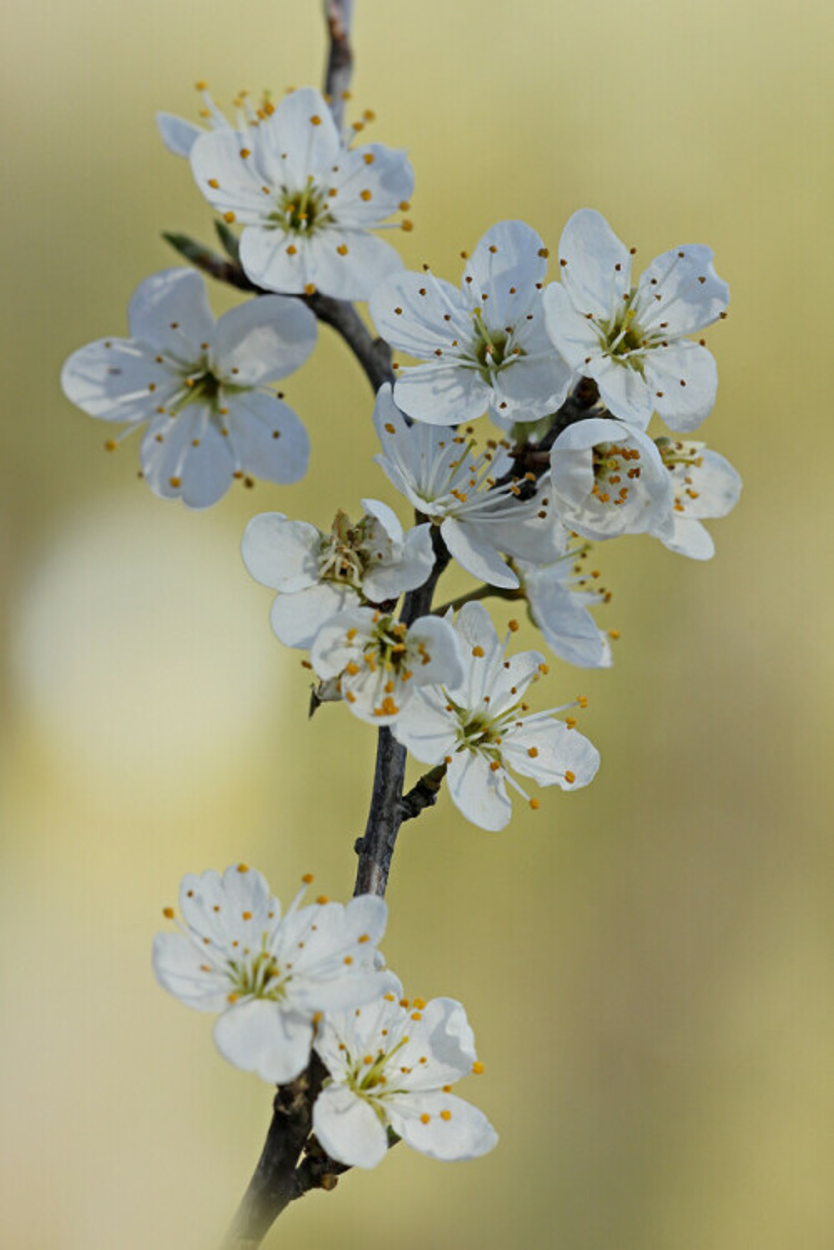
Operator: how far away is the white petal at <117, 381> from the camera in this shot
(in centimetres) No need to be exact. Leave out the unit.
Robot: 13
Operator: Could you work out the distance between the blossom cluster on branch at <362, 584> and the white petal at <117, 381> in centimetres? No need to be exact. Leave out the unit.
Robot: 2
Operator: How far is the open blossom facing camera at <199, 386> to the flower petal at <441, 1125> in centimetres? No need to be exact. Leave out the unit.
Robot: 5
